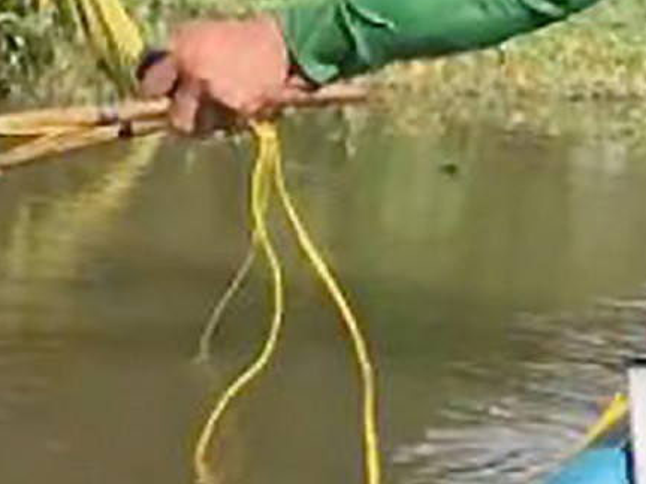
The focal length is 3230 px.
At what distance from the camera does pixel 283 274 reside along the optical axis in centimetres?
757

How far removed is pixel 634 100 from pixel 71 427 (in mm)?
6406

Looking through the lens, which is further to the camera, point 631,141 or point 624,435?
point 631,141

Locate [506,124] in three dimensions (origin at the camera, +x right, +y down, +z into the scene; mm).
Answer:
(623, -399, 11012)

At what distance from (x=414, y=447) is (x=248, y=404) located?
1.42 ft

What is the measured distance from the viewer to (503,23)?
3473 millimetres

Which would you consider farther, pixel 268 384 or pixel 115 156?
pixel 115 156

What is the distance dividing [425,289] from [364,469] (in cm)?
180

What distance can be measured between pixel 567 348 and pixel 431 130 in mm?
3912

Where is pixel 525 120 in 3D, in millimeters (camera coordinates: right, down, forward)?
(700, -421, 11186)

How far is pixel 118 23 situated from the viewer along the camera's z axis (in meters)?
9.64

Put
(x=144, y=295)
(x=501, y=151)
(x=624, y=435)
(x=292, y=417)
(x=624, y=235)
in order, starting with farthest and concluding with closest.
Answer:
(x=501, y=151) > (x=624, y=235) > (x=144, y=295) > (x=292, y=417) > (x=624, y=435)

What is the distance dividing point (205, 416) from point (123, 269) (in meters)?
1.51

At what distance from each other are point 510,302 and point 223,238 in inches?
40.4

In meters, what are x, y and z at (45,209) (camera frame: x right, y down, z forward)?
(-0.71, -0.08, 8.31)

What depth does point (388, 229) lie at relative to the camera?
328 inches

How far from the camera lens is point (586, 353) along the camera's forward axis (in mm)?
6775

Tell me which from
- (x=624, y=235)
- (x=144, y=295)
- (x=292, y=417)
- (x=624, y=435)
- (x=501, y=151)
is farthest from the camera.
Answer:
(x=501, y=151)

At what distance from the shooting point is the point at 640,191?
943 cm

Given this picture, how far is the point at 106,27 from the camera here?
9.59 m

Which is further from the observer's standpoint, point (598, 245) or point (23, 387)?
point (598, 245)

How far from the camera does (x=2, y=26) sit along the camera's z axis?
11.9m

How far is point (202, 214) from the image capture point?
844 centimetres
